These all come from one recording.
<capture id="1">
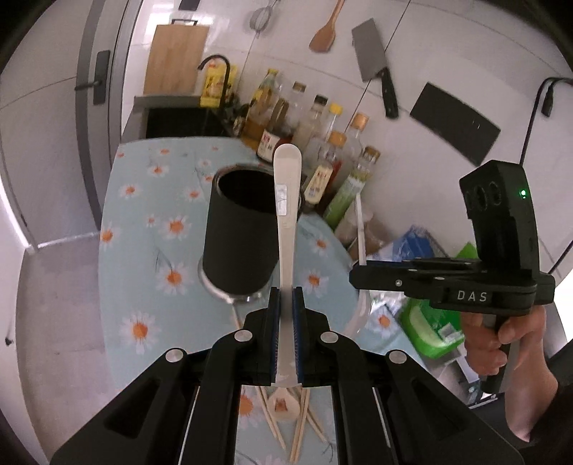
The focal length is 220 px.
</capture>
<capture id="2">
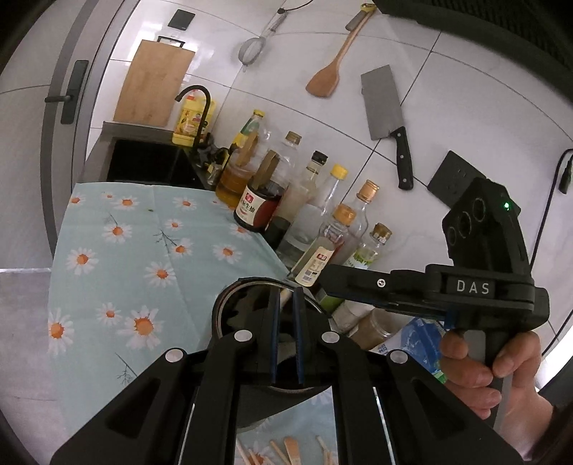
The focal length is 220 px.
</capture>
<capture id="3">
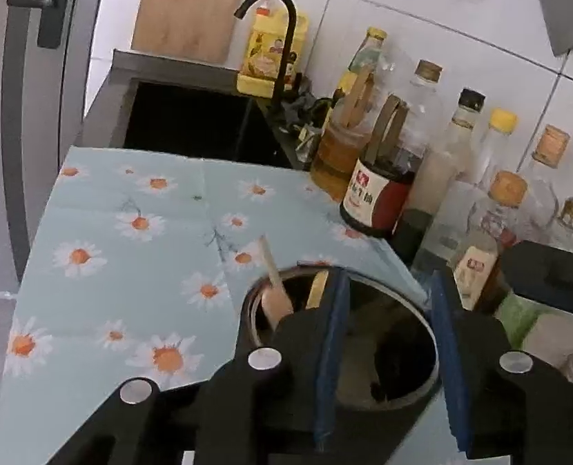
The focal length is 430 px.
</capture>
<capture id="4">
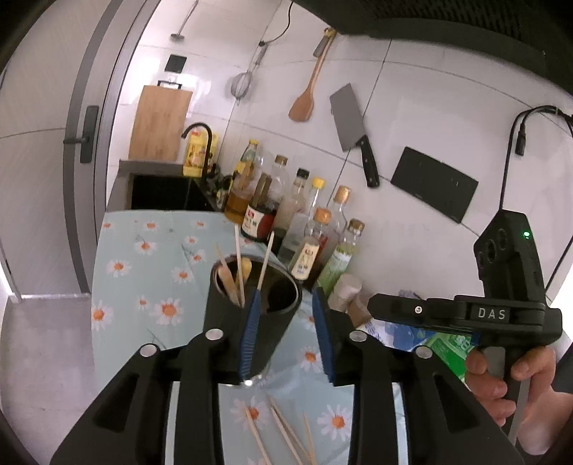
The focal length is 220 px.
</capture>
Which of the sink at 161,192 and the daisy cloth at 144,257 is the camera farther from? sink
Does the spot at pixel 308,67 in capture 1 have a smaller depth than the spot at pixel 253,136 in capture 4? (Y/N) Y.
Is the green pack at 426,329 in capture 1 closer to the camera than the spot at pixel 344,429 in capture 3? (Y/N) N.
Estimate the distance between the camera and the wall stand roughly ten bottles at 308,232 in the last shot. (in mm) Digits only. 472
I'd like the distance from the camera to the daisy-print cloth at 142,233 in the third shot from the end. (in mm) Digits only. 356
